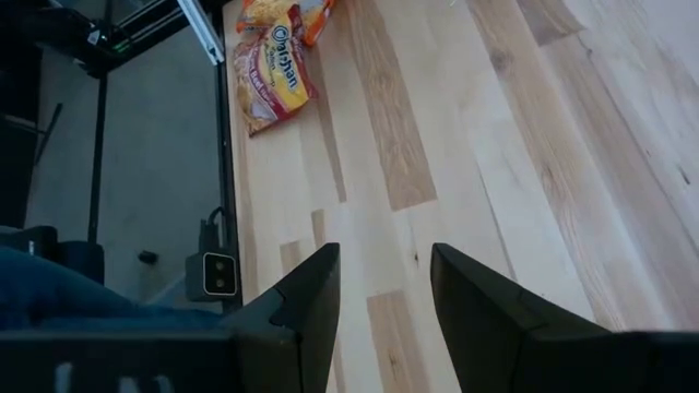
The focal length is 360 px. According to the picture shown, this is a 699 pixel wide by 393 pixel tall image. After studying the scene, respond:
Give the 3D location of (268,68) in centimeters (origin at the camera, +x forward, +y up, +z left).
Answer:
(40.5, 15.0, 10.1)

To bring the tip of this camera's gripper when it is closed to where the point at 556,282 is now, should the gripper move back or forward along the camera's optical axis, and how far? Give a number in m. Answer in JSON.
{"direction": "forward", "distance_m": 0.171}

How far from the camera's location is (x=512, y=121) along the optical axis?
328mm

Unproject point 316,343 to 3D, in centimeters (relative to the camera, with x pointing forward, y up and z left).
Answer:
(7.1, -2.9, 0.8)

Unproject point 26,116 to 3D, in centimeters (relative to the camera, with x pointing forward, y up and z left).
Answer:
(217.3, 51.3, 205.4)

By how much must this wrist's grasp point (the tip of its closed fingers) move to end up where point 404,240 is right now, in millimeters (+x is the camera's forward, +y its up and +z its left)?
(228, -22, -36)

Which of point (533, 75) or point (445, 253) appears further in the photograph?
point (533, 75)

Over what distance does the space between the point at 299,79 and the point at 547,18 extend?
25.8 cm

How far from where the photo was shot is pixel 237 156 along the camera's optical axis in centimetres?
44.6

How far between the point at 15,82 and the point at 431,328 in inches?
117.55

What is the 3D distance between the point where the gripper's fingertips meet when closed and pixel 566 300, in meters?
0.235

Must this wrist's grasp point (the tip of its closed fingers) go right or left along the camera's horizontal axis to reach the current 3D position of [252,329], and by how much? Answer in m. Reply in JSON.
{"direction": "left", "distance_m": 0.028}

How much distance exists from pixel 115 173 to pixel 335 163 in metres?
1.714

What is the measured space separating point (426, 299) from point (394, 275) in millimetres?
36

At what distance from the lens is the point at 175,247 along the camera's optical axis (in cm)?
139.5

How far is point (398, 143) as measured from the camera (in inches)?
14.45

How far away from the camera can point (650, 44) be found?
0.300m

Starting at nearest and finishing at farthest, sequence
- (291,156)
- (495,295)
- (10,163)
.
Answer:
1. (495,295)
2. (291,156)
3. (10,163)

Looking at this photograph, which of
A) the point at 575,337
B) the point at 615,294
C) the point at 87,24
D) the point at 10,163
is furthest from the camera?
the point at 10,163

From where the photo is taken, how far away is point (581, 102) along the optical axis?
1.015 feet

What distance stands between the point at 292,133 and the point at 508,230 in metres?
0.262

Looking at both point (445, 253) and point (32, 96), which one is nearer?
point (445, 253)

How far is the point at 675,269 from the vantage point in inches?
10.00

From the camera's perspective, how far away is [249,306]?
6.6cm

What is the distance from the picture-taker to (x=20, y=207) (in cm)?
198.6

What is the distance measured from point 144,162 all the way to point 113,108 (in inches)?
17.94

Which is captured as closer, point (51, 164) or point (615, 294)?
point (615, 294)
